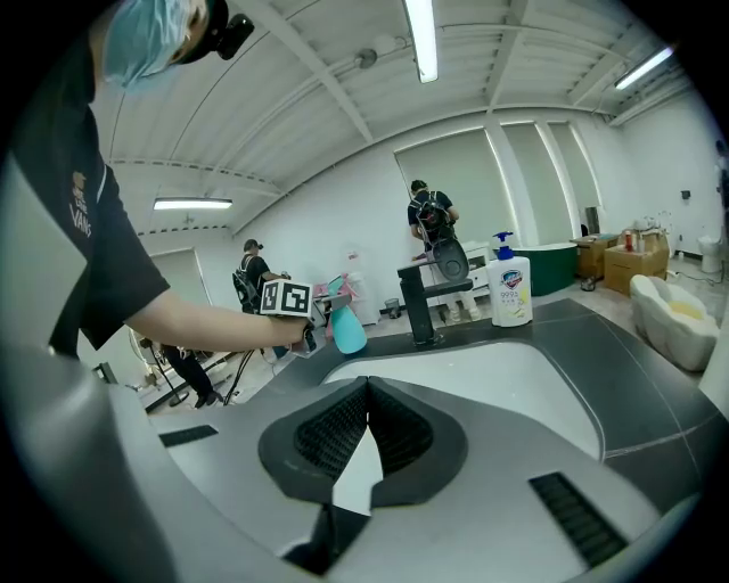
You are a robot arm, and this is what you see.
What's the distance between the bottle at column 345, row 328 and point column 473, row 190? Measure in metres.
2.89 m.
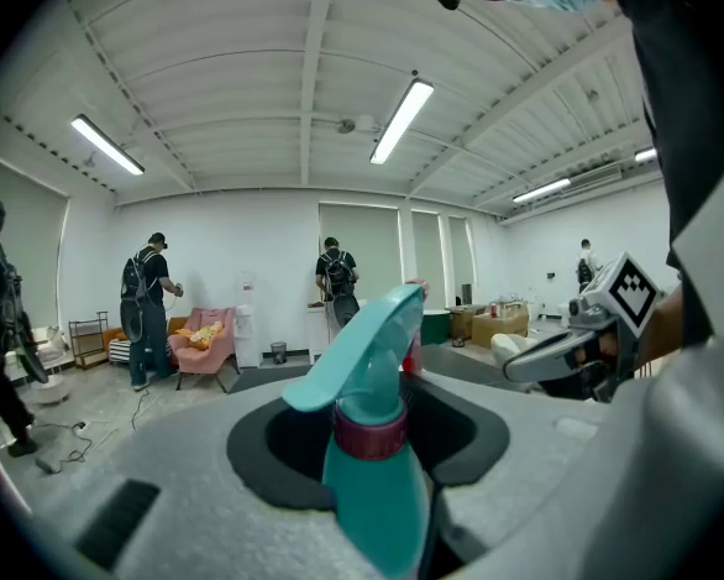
What's the distance between point column 234, row 348 and point column 234, row 341? Measure in metres.
0.09 m.
